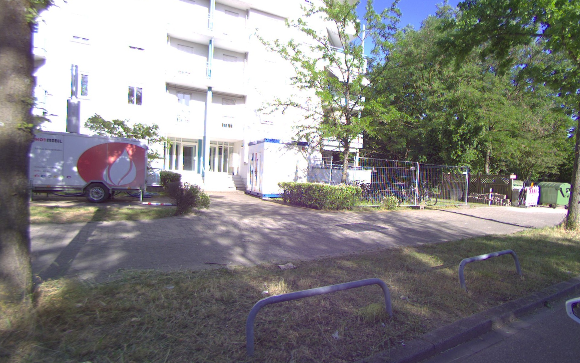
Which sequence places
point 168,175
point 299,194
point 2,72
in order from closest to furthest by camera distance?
point 2,72 < point 299,194 < point 168,175

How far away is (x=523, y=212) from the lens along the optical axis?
13.4 meters

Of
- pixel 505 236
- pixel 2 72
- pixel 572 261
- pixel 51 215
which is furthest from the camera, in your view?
pixel 505 236

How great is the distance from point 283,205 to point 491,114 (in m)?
18.7

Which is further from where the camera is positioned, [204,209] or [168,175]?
[168,175]

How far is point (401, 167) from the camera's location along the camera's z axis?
92.9ft

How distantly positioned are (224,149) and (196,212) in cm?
1790

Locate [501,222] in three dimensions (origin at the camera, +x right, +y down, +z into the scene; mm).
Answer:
(7128, 1279, 10136)

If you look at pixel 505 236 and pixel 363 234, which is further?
pixel 505 236

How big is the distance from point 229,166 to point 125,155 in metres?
13.0

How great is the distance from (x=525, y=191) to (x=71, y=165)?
2107 centimetres

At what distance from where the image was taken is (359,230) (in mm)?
7419

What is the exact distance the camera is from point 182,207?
822 cm

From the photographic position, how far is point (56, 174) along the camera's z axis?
9.11m

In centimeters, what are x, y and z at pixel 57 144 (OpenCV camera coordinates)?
(-704, -113, 891)

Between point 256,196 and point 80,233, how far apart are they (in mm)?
10223

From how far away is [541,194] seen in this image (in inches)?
694

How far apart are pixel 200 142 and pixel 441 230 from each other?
17469 mm

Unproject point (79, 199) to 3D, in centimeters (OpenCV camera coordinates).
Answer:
(-689, 49, 964)

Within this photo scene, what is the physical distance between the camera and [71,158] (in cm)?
925

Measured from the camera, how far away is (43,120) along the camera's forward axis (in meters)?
2.61

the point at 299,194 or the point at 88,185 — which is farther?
the point at 299,194

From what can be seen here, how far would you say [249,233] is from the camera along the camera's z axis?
651cm
